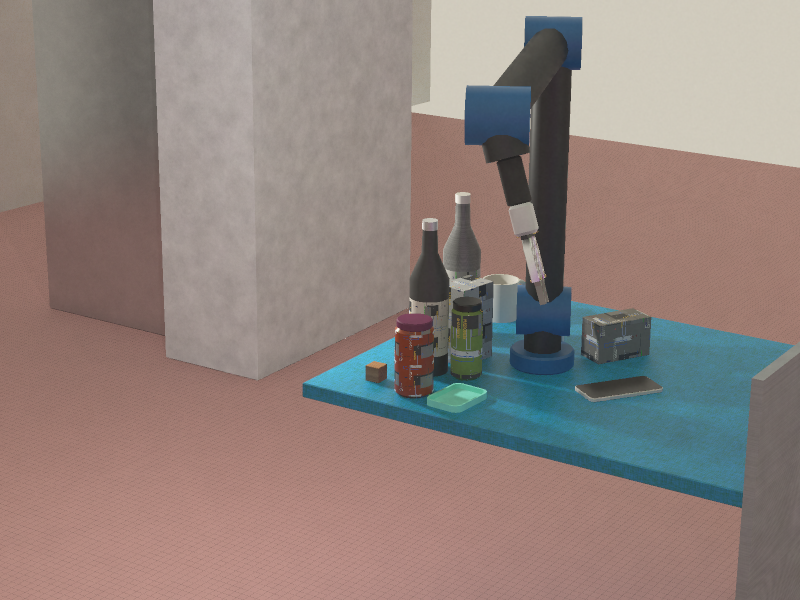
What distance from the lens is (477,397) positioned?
10.494 ft

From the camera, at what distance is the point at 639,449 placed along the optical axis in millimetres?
3005

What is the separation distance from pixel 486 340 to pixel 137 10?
2.217 metres

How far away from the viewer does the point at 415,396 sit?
3.218m

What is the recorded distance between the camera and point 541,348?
11.002ft

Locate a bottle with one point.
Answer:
(432, 292)

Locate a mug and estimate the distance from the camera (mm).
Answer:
(504, 297), 3622 mm

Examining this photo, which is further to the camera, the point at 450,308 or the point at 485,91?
the point at 450,308

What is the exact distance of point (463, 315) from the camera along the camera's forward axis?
3269mm

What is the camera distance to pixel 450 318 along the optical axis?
3.375 meters

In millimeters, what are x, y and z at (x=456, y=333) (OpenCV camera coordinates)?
(107, 63, 3288)

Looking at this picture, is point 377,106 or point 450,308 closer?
point 450,308

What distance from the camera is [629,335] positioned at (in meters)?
3.421

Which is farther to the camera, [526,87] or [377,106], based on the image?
[377,106]

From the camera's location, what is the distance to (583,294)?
591.3cm

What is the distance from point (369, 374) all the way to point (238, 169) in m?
1.757

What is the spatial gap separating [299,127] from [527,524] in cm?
147.5

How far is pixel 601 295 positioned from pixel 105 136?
5.732ft

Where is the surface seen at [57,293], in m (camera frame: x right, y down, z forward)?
(-1.120, -0.021, 5.690)
